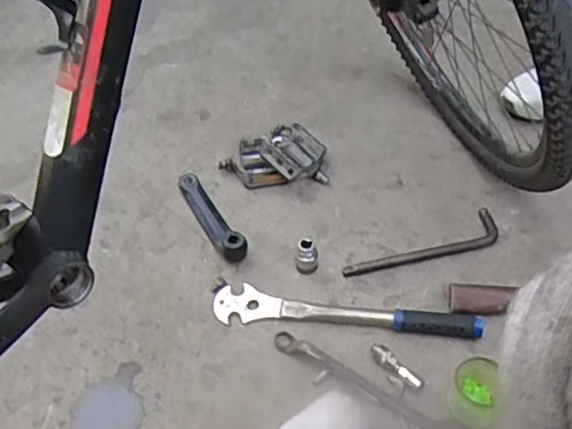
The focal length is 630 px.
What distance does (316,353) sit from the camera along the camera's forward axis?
785 mm

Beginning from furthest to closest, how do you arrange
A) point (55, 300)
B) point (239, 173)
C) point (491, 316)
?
point (239, 173) > point (491, 316) > point (55, 300)

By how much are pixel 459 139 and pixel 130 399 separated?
0.678 metres

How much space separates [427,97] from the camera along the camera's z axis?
1143mm

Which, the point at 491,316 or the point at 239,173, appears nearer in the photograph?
the point at 491,316

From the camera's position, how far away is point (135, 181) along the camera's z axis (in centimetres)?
104.2

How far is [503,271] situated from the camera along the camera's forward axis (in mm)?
883

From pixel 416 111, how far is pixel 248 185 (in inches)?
13.87

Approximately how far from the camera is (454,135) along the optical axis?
1.092 metres

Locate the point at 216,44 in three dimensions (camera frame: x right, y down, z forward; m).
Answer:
(-0.146, -0.357, 1.312)

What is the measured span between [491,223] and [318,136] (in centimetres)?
32.2

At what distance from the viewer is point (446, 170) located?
1.034 meters

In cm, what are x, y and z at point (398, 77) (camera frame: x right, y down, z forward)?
(22.1, -26.8, 121.2)

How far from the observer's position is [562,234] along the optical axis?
936 mm

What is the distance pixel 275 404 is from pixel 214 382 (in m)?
0.082

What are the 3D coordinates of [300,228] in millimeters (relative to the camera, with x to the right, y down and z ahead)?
(22, 22, 966)

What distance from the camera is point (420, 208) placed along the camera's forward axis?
982 mm

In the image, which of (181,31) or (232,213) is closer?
(232,213)

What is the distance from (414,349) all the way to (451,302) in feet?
0.272

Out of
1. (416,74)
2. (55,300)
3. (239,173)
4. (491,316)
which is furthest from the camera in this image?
(416,74)

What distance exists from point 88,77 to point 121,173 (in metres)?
0.584

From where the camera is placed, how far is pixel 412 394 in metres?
0.748

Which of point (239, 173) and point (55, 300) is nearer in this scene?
point (55, 300)
